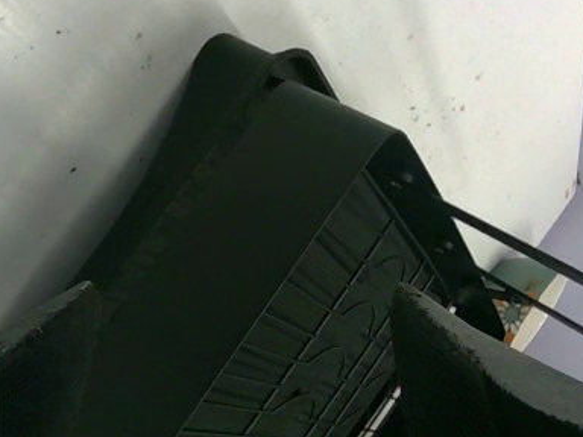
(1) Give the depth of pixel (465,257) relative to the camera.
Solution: I'd say 33.1 cm.
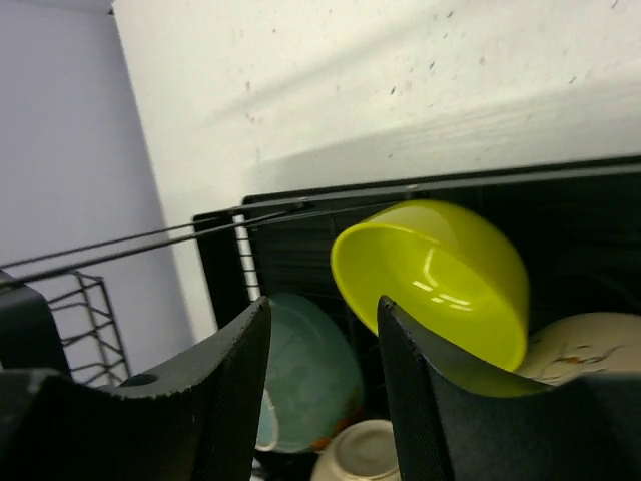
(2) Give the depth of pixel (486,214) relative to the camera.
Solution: I'd say 25.7 cm.
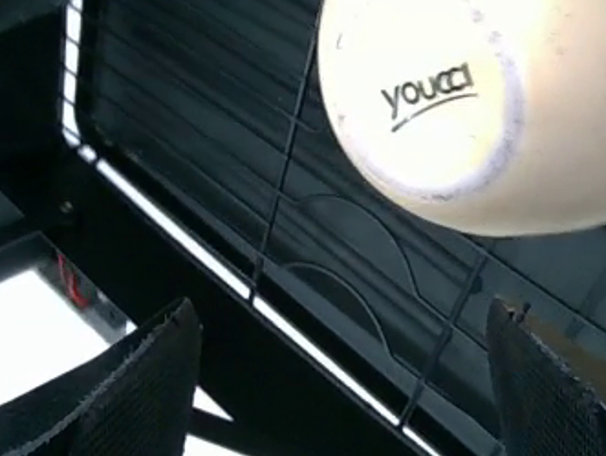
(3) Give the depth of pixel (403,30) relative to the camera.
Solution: I'd say 15.2 cm.
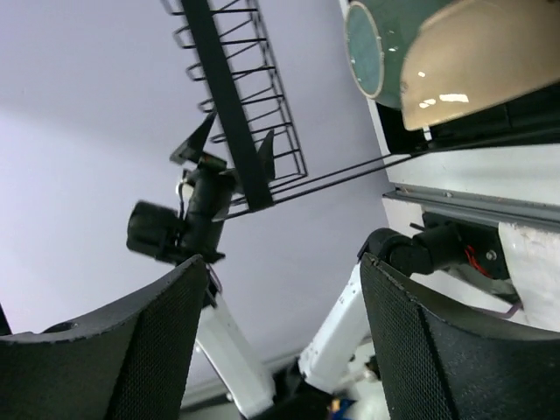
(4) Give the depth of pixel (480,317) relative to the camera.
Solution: I'd say 8.3 cm.
